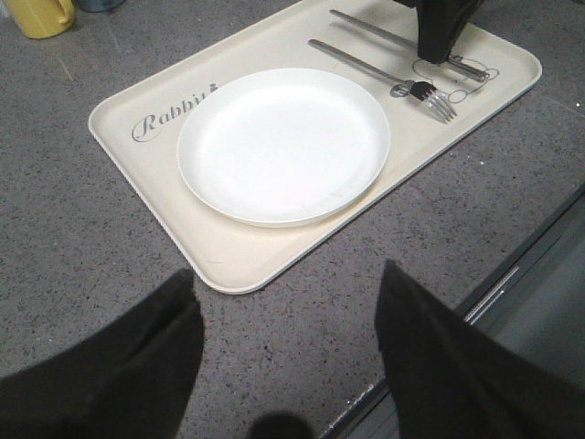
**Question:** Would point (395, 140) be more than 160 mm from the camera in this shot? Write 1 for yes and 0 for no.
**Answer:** 1

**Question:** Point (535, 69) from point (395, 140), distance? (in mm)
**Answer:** ~158 mm

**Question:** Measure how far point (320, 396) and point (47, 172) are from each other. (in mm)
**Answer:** ~312 mm

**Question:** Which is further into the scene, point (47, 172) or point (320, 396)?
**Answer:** point (47, 172)

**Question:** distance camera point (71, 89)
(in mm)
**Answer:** ~485 mm

